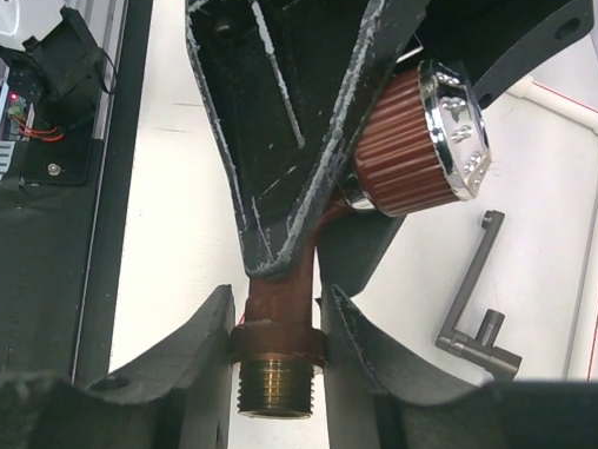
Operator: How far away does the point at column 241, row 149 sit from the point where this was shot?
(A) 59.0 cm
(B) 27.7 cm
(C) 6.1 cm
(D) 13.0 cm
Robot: (D)
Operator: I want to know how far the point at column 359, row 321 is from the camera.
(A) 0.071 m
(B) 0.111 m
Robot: (B)
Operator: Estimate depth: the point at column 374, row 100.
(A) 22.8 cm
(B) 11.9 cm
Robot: (B)
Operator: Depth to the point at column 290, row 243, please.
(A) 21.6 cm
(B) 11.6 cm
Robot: (B)
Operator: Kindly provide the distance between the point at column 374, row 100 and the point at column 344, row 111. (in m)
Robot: 0.009 m
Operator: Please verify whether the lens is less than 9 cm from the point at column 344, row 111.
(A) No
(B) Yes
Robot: (A)
